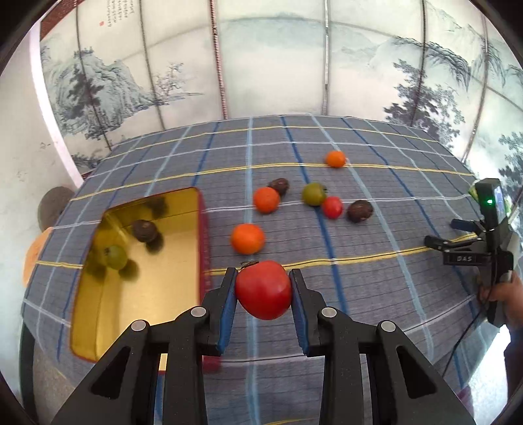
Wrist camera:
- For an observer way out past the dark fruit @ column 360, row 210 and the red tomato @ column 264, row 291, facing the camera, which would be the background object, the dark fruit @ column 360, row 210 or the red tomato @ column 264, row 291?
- the red tomato
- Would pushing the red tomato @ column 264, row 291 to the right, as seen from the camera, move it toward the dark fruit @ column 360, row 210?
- yes
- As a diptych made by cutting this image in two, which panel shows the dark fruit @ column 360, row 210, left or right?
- right
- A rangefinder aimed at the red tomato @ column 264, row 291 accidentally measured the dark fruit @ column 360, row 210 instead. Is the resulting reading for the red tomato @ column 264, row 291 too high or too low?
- too high
